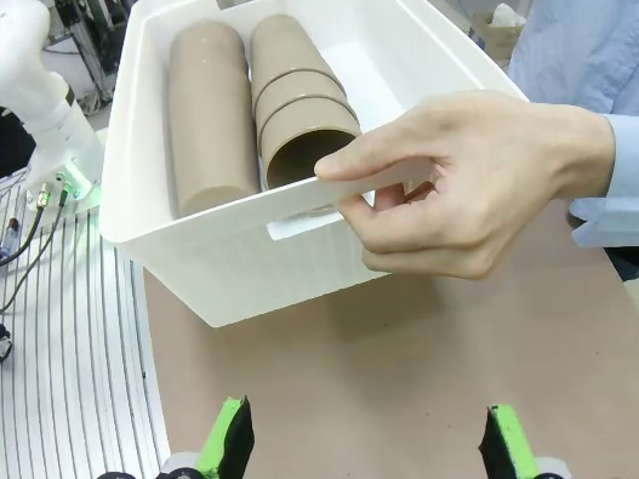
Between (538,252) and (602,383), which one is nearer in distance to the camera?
(602,383)

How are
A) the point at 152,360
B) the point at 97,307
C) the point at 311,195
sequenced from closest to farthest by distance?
the point at 311,195, the point at 152,360, the point at 97,307

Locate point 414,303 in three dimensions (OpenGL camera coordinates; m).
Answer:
(0.109, -0.074, -0.492)

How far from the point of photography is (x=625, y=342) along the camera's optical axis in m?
0.434

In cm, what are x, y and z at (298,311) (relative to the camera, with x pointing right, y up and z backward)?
(-2.4, -8.2, -50.0)

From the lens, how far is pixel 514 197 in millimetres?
201

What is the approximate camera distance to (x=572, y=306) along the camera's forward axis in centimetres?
46.9

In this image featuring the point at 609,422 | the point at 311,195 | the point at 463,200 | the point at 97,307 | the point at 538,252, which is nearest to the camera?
the point at 463,200

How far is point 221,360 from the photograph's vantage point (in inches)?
18.75

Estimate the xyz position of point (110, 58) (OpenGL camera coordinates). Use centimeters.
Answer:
(-113.9, 99.8, -207.0)

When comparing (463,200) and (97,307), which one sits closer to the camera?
(463,200)

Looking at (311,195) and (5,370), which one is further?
(5,370)

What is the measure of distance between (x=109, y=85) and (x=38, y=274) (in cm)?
177.7

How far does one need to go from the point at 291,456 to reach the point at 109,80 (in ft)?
7.652

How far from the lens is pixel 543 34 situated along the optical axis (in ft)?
1.610

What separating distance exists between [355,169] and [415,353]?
11.91 inches

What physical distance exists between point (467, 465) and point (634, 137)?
0.347 metres

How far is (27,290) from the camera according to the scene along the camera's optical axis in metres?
0.715

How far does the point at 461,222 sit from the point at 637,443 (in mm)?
414

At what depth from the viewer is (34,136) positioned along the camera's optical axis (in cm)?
70.0

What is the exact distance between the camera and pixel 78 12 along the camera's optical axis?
5.868ft

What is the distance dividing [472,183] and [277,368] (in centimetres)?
33.7

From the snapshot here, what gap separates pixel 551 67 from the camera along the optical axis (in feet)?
1.613
